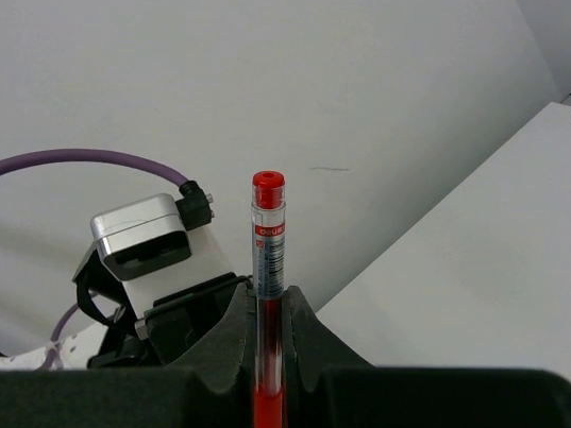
camera to point <184, 91> distance pls

Around 0.679 meters

What depth would a depth sensor at the camera report for point <287, 278>?

Around 0.877 meters

Depth of point <174, 139> from the viewer?

Around 0.706 meters

Does point <379, 95> lie farther from the camera than point <235, 352>? Return a boolean.

True

How far is point <393, 52> from where the picture was taken?

Around 0.738 meters

Tell me the distance from the viewpoint to point <189, 27>.

Around 0.643 meters

